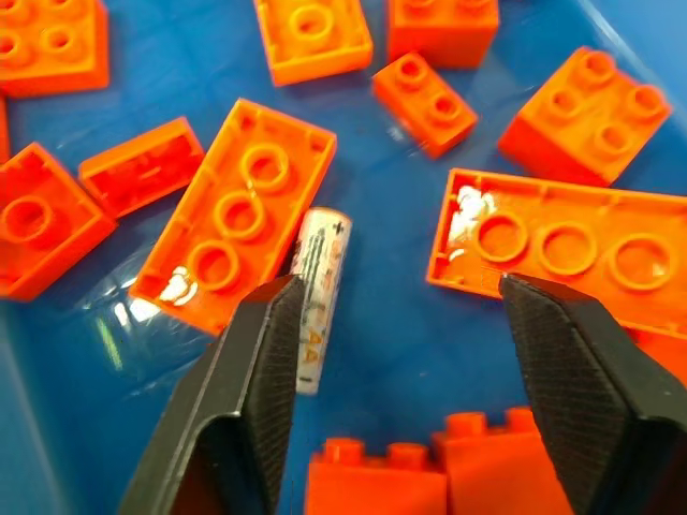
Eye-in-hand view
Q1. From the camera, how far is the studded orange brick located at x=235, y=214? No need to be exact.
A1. Close to 0.12 metres.

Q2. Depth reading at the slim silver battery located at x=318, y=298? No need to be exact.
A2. About 0.11 metres.

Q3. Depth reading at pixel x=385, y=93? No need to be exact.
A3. Pixel x=385, y=93 sits about 0.14 metres away.

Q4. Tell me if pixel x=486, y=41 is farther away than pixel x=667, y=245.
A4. yep

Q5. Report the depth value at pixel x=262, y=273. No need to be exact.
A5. About 0.11 metres from the camera.

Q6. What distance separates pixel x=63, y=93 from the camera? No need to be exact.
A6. Looks like 0.14 metres.

